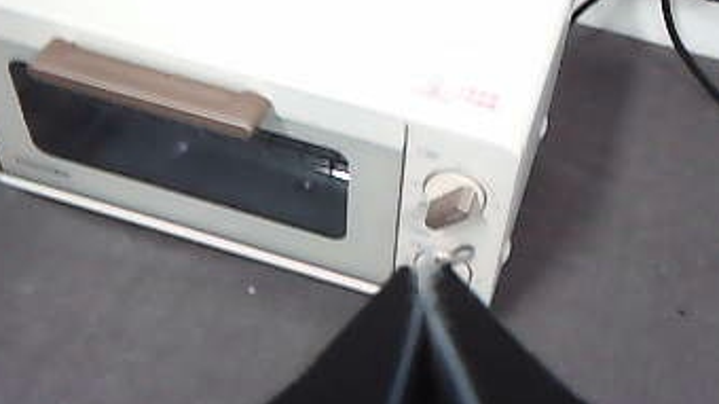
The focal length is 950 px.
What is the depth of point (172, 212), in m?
0.650
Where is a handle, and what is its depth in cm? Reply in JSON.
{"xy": [233, 113], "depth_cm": 52.1}
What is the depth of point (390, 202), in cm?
57.0
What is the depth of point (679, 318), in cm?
68.4
